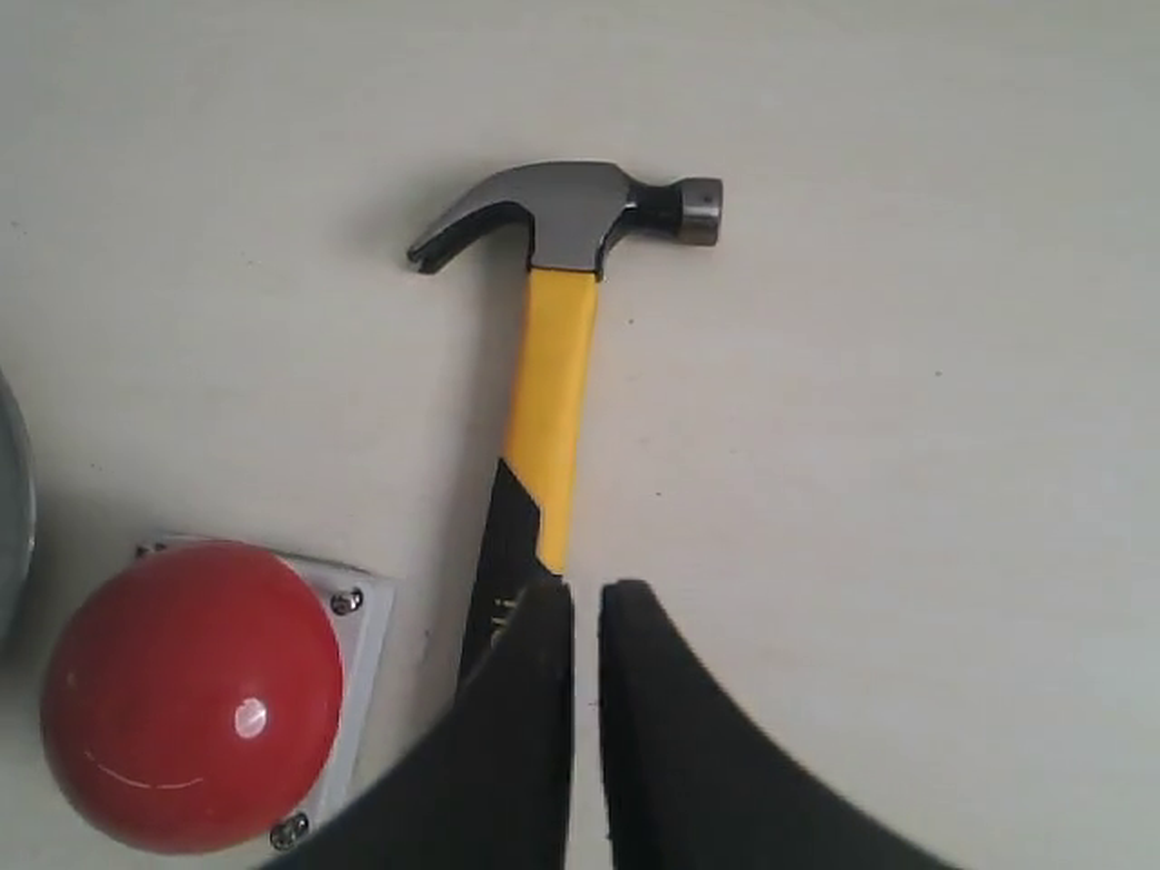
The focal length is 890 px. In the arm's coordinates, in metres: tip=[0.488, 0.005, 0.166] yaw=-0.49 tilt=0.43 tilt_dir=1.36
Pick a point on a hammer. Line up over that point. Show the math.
Hammer: at (577, 207)
Spot straight below the gripper: (640, 531)
Gap right in the picture ≈ -0.022 m
Gap up in the picture ≈ 0.112 m
Picture right, in the arm's axes = (cos(yaw), sin(yaw)) = (cos(-0.49), sin(-0.49)) = (0.882, -0.471)
Picture up, in the arm's axes = (-sin(yaw), cos(yaw)) = (0.471, 0.882)
Move = gap right × picture right + gap up × picture up = -0.022 × (0.882, -0.471) + 0.112 × (0.471, 0.882) = (0.033, 0.109) m
New position = tip + move = (0.488, 0.005) + (0.033, 0.109) = (0.521, 0.114) m
Distance to move = √(0.033² + 0.109²) = 0.114 m
Already lined up (within 0.02 m)? 0.114 ≥ 0.02, so no
